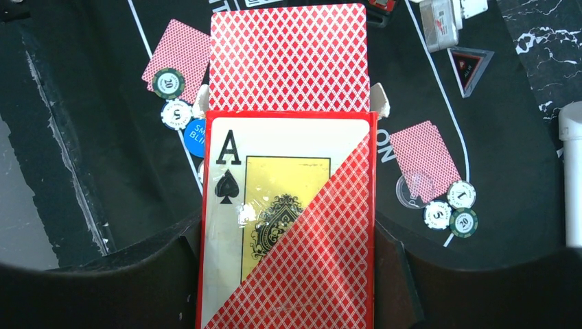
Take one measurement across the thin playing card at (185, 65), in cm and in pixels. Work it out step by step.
Real span ≈ 6.9 cm
Edges: (155, 51), (204, 74)
Span in pixels = √((204 - 155)² + (74 - 51)²) = 54 px
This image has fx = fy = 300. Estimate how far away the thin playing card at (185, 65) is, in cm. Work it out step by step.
Depth = focal length × real span / span in pixels = 300 × 6.9 / 54 = 38.3 cm
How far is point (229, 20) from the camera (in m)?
0.119
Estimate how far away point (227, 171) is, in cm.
11.0
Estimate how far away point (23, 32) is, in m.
0.365
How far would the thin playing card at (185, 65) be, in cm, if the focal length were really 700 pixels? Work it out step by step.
Depth = focal length × real span / span in pixels = 700 × 6.9 / 54 = 89.4 cm
